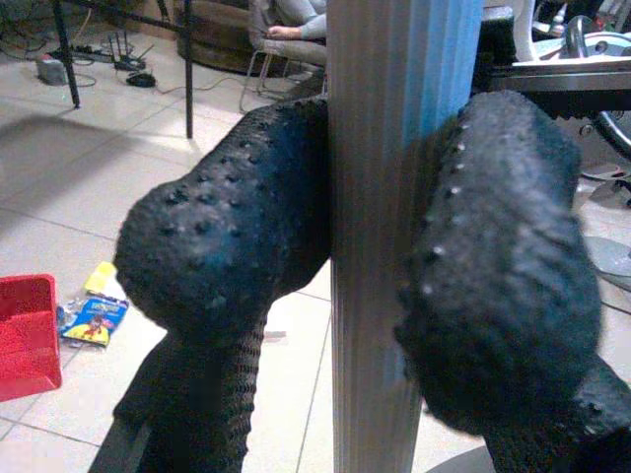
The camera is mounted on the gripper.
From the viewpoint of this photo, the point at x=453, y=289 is three inches away.
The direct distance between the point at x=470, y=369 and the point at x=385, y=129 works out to two inches.
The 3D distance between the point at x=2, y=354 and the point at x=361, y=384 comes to forty-three inches.
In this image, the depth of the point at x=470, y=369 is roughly three inches.
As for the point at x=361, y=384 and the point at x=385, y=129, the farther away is the point at x=361, y=384.
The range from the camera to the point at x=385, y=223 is three inches.
